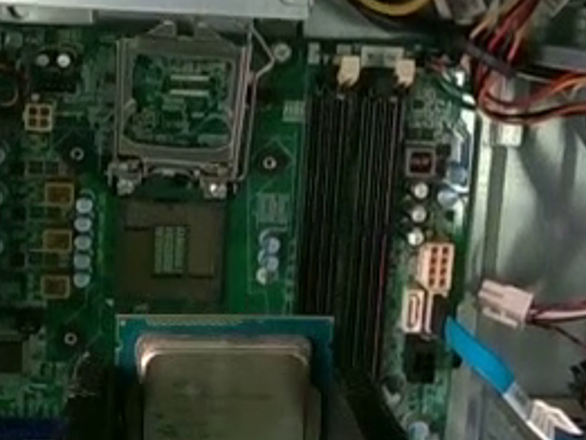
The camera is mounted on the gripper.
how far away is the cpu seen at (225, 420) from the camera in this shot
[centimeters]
Estimated at 16.0 centimeters.

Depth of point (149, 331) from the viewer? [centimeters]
Around 15.7 centimeters.

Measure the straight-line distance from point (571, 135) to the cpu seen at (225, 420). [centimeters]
approx 26.9 centimeters

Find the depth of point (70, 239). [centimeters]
33.9 centimeters or so.

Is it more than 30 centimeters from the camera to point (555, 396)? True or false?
true

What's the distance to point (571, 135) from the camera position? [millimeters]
Point (571, 135) sits about 386 millimeters away.

